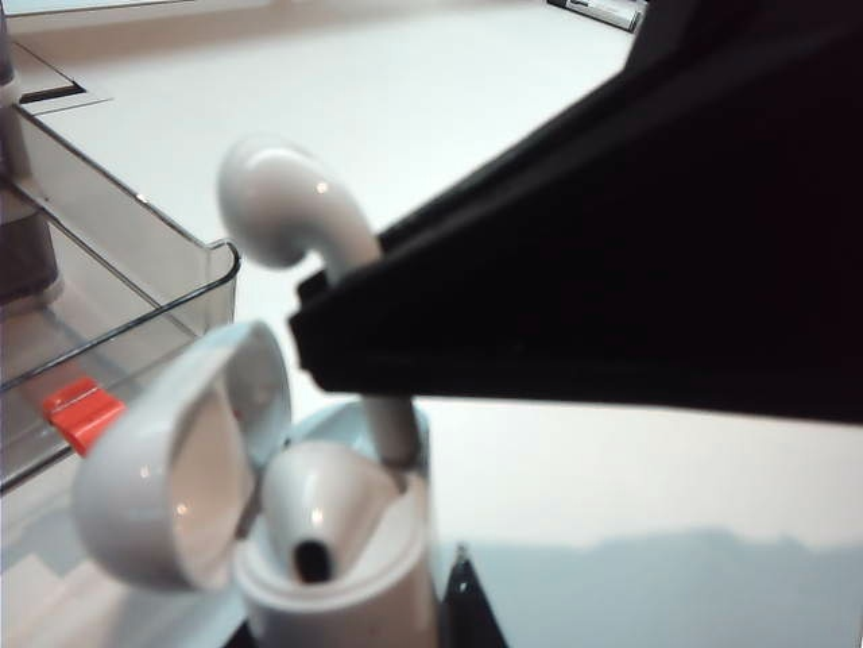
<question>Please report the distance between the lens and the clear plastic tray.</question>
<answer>9.5 in</answer>
